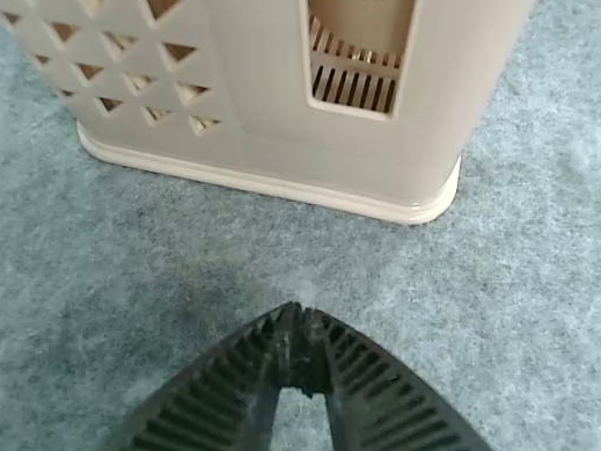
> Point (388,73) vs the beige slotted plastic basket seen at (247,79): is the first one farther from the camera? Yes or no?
yes
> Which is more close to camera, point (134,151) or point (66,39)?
Point (66,39), I think.
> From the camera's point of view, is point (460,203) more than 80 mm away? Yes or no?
yes
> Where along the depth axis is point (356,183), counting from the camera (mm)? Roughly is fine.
It's about 175 mm away.
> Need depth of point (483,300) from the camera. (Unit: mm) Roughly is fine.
That's 172 mm.
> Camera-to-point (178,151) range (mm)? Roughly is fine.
Looks like 186 mm.
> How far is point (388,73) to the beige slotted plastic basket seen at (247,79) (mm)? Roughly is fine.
Approximately 53 mm.
